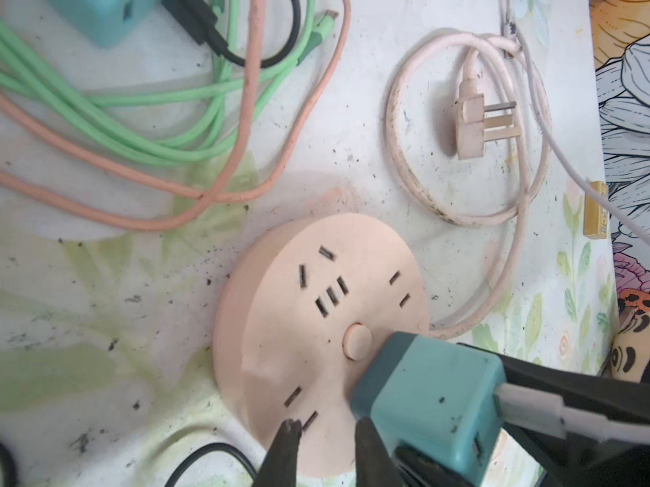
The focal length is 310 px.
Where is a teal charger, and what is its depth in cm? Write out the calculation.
Pixel: (426, 388)
Endpoints: (413, 447), (452, 344)
Size in pixels = sqrt((452 - 413)**2 + (447 - 344)**2) = 110 px
Actual size ~ 3.7 cm
Depth = focal length * actual size / size in pixels = 310 * 3.7 / 110 = 10.4 cm
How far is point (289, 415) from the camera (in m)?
0.110
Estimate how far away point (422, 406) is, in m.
0.102
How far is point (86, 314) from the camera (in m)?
0.102
